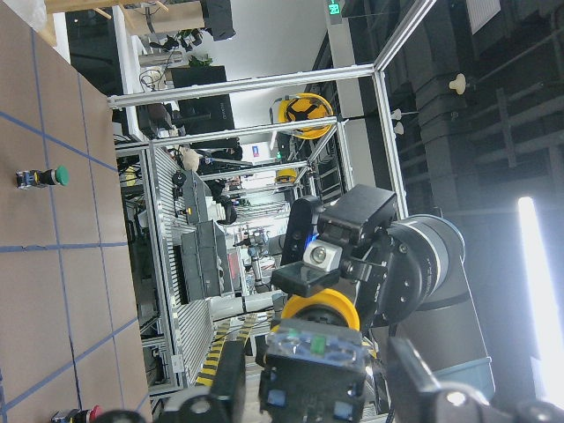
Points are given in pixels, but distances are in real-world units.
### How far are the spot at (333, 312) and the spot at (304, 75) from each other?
119.7 centimeters.

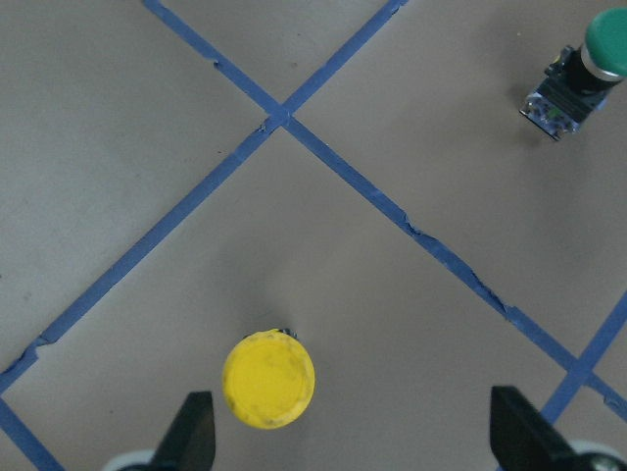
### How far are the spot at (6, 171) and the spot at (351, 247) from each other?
22.4 centimeters.

